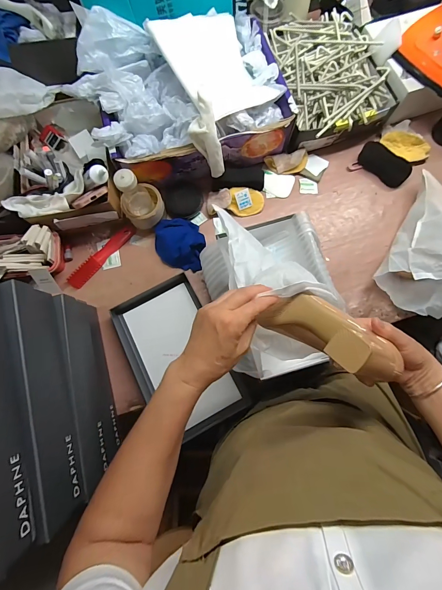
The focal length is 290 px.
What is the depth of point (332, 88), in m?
0.67
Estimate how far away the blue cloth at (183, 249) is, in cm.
66.3
